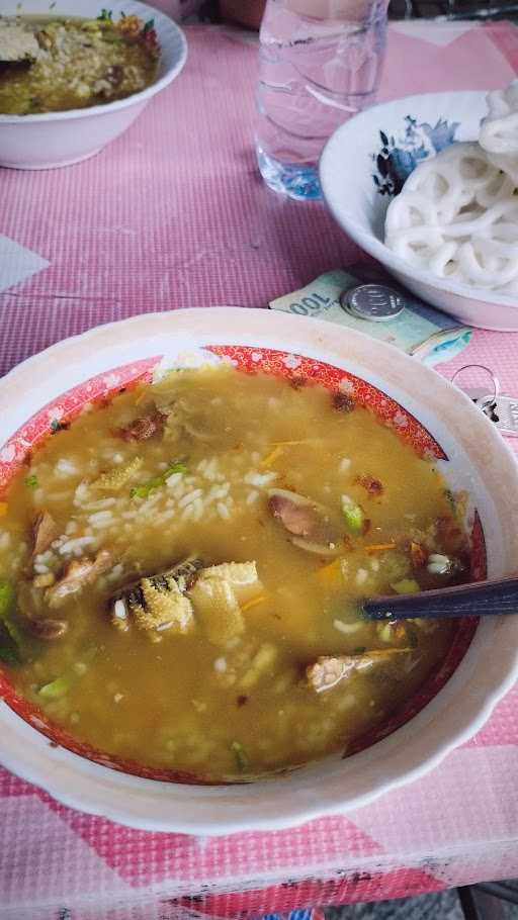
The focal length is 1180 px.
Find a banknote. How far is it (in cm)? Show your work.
Location: (397, 331)
Endpoints: (273, 300), (467, 343)
Size in the image = √((467 − 273)² + (343 − 300)²) = 199 px
Physical size ≈ 8.0 cm
Depth = focal length × physical size / size in the image = 1180 × 8.0 / 199 = 47.4 cm
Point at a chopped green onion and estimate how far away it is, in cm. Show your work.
Location: (156, 481)
Endpoints: (131, 496), (184, 464)
Size in the image = √((184 − 131)² + (496 − 464)²) = 62 px
Physical size ≈ 2.1 cm
Depth = focal length × physical size / size in the image = 1180 × 2.1 / 62 = 40.0 cm
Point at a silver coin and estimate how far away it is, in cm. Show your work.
Location: (372, 302)
Endpoints: (340, 299), (404, 305)
Size in the image = √((404 − 340)² + (305 − 299)²) = 64 px
Physical size ≈ 2.6 cm
Depth = focal length × physical size / size in the image = 1180 × 2.6 / 64 = 47.9 cm
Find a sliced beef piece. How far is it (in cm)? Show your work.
Location: (346, 666)
Endpoints: (308, 679), (411, 649)
Size in the image = √((411 − 308)² + (679 − 649)²) = 107 px
Physical size ≈ 3.2 cm
Depth = focal length × physical size / size in the image = 1180 × 3.2 / 107 = 35.3 cm
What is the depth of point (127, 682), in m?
0.348
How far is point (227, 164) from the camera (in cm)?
58.1
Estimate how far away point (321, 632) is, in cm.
36.3
